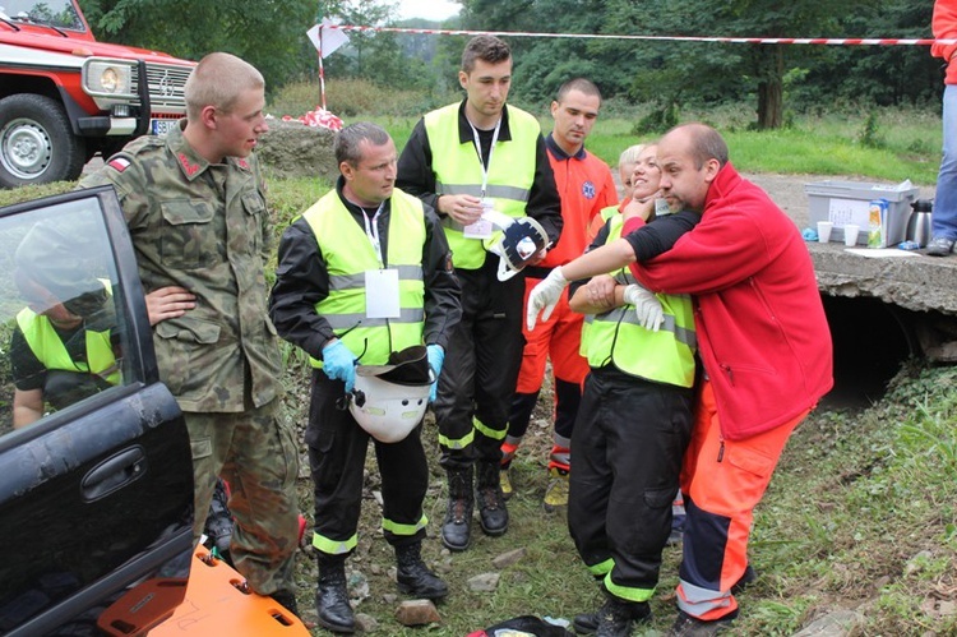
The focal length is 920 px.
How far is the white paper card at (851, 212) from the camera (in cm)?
553.1
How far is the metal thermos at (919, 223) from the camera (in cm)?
539.8
